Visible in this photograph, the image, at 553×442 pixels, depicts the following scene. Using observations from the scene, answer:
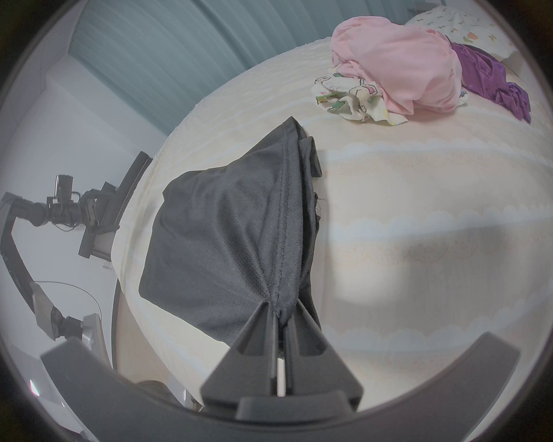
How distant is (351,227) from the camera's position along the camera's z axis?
0.105 metres

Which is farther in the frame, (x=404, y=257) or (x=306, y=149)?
(x=306, y=149)

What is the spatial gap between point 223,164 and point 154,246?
19.3 centimetres

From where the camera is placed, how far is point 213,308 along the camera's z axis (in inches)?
4.87

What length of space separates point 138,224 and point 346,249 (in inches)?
23.44

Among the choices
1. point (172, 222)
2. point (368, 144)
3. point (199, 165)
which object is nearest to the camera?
point (368, 144)

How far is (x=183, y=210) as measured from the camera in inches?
7.74

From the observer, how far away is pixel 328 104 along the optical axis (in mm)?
163

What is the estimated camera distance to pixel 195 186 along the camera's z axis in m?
0.199

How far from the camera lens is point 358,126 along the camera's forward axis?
0.136 m

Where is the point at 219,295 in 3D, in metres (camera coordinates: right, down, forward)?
(-0.053, 0.069, 0.126)

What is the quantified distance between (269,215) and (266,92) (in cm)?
37.7

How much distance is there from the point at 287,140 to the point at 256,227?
94 millimetres

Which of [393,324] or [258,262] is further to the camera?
[258,262]

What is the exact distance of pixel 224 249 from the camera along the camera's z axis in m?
0.130

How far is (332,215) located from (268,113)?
0.786 feet

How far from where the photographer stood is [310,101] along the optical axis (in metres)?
0.198

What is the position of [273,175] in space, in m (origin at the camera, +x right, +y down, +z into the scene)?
(-0.002, -0.044, 0.138)

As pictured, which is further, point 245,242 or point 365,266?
point 245,242

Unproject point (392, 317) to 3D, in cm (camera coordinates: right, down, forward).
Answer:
(7.3, 6.0, 6.8)

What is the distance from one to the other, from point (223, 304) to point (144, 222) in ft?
1.409

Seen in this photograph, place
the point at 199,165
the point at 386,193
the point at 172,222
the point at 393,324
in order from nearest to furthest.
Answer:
the point at 393,324 → the point at 386,193 → the point at 172,222 → the point at 199,165

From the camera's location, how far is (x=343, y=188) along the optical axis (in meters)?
0.119
